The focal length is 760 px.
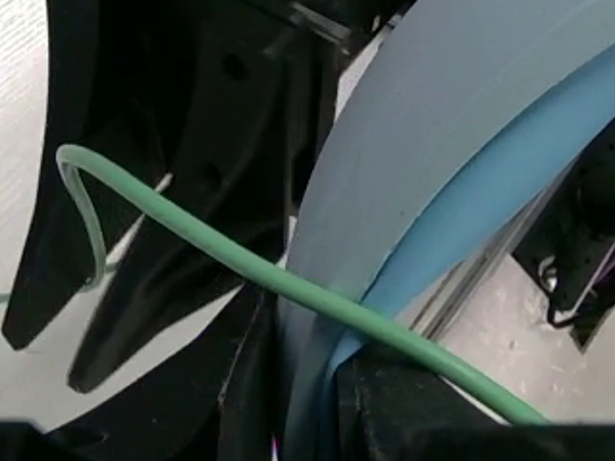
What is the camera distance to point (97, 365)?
0.222 m

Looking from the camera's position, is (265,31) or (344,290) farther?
(265,31)

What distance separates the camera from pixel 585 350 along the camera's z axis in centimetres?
62.0

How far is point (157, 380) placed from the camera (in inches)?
3.73

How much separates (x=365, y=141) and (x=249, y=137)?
0.324 ft

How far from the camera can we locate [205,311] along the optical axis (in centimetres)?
47.5

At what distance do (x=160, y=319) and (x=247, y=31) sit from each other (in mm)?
96

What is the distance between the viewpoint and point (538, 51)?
8.6 cm

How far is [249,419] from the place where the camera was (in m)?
0.097

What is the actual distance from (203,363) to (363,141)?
0.121 ft

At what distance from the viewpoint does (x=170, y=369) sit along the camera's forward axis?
0.099 m

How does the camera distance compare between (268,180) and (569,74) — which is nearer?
(569,74)

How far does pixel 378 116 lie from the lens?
0.340ft

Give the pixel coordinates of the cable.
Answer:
(274, 284)

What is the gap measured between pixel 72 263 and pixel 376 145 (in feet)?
0.513

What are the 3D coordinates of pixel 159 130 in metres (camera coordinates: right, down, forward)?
(-0.046, -0.031, 0.235)

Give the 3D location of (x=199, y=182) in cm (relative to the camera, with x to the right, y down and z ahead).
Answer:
(-3.0, -1.4, 21.2)
